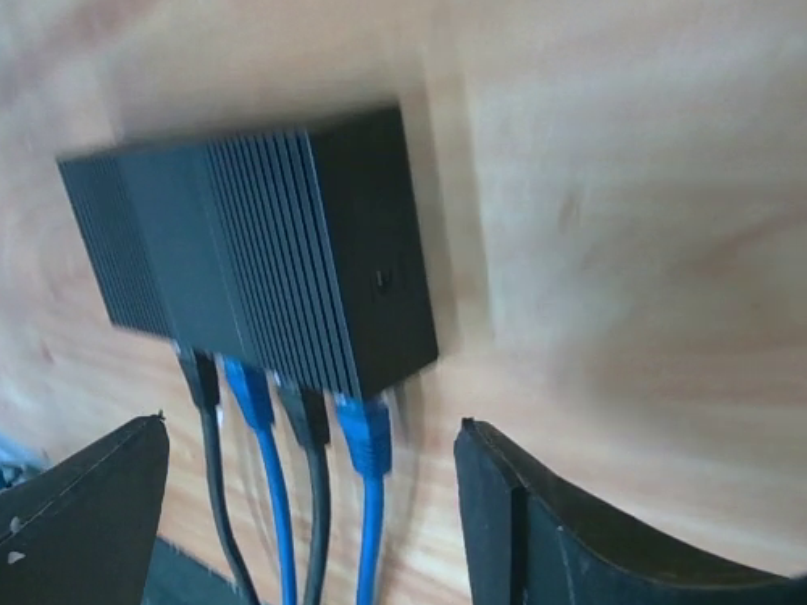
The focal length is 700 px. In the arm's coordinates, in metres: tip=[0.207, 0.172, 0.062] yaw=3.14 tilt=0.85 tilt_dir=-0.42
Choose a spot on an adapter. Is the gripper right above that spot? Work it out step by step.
Adapter: pixel (249, 229)
Spot straight below the gripper: (398, 378)
Offset right in the image ~ -0.044 m
Offset up in the image ~ 0.028 m
Image right, in the arm's axes = (cos(yaw), sin(yaw)) = (cos(3.14), sin(3.14)) = (-1.000, 0.002)
Image up, in the arm's axes = (-sin(yaw), cos(yaw)) = (-0.002, -1.000)
Move = offset right * image right + offset up * image up = -0.044 * (-1.000, 0.002) + 0.028 * (-0.002, -1.000) = (0.044, -0.028) m
Target = tip + move = (0.207, 0.172) + (0.044, -0.028) = (0.251, 0.144) m
Length of the move = sqrt(0.044**2 + (-0.028)**2) = 0.052 m
Lined up (within 0.02 m)? 0.052 >= 0.02, so no
